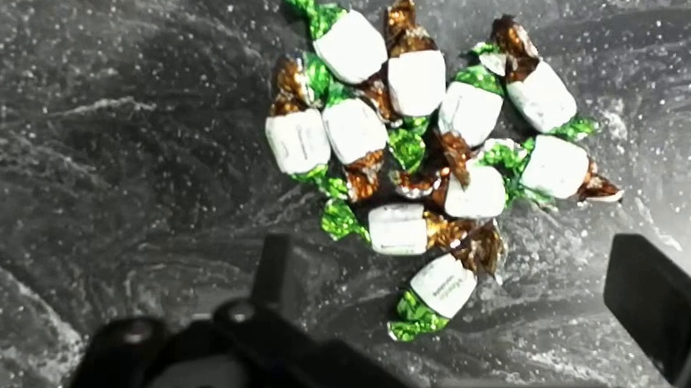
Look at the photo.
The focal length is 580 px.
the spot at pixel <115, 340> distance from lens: 4.1 in.
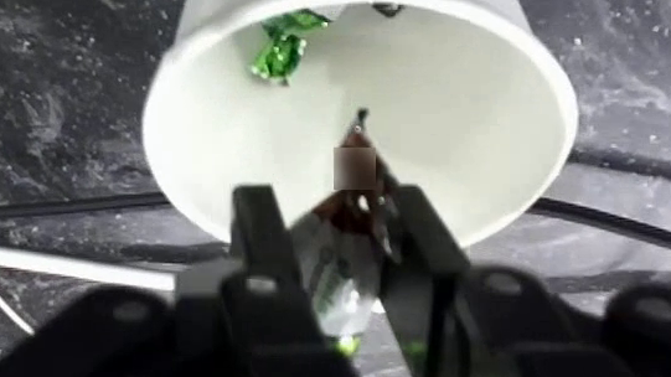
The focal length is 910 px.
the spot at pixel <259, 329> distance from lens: 4.6 in.
